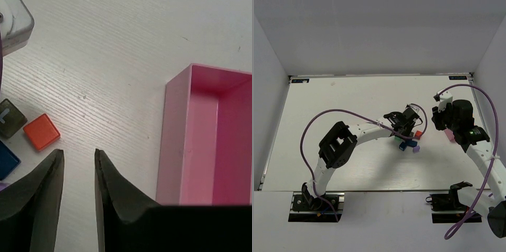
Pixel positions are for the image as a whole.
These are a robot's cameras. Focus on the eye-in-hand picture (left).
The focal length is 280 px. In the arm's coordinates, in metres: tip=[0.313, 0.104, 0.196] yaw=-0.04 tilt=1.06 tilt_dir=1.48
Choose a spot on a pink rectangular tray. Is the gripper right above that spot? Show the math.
Pink rectangular tray: pixel (214, 139)
Spot straight below the gripper: (69, 165)
Offset right in the image ≈ 0.179 m
Offset up in the image ≈ 0.034 m
Image right, in the arm's axes = (cos(yaw), sin(yaw)) = (cos(-0.04), sin(-0.04)) = (0.999, -0.040)
Image up, in the arm's axes = (-sin(yaw), cos(yaw)) = (0.040, 0.999)
Move = offset right * image right + offset up * image up = 0.179 * (0.999, -0.040) + 0.034 * (0.040, 0.999) = (0.180, 0.027) m
Goal = tip + move = (0.313, 0.104) + (0.180, 0.027) = (0.493, 0.131) m
Length of the move = sqrt(0.180^2 + 0.027^2) = 0.182 m
Lined up (within 0.02 m)? 0.182 >= 0.02, so no
